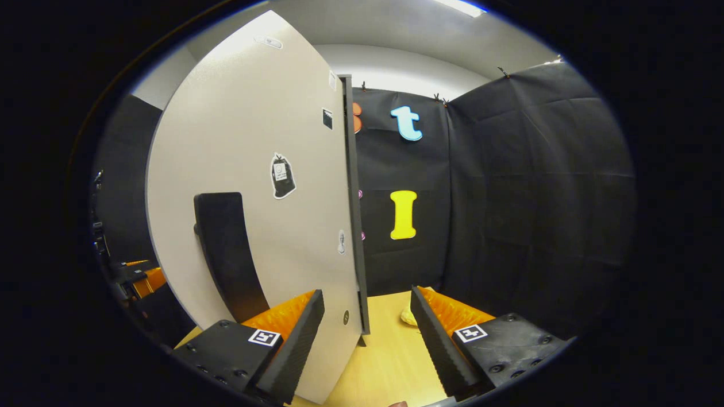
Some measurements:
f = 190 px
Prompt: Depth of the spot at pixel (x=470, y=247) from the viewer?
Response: About 0.876 m from the camera.

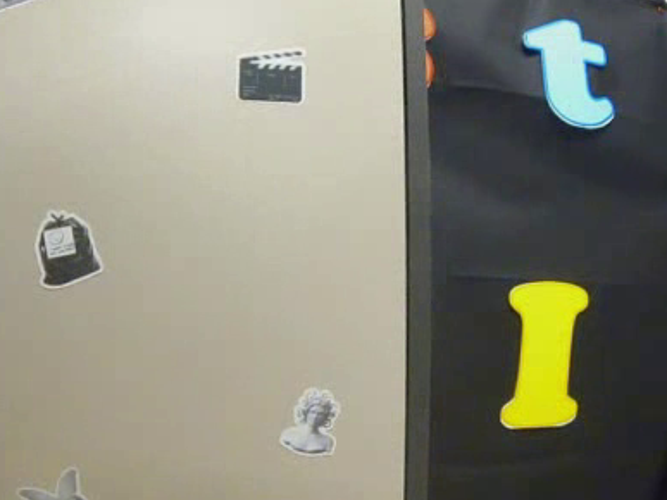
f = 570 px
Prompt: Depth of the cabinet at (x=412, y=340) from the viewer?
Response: About 0.359 m from the camera.

